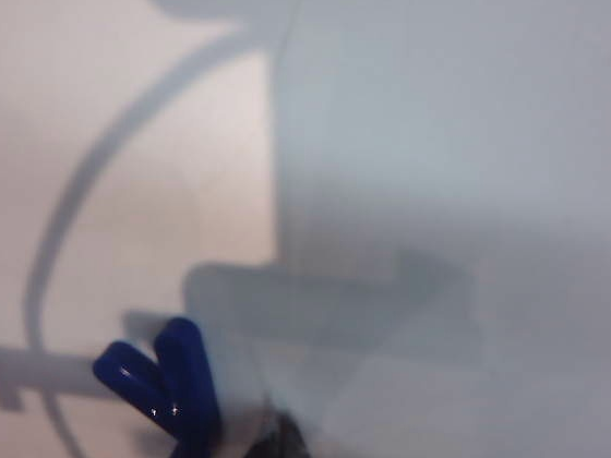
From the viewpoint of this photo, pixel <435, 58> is 7 cm away.
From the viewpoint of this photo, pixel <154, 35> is 8 cm away.
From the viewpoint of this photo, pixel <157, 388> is 10 cm away.
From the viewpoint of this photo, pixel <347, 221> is 8 cm away.
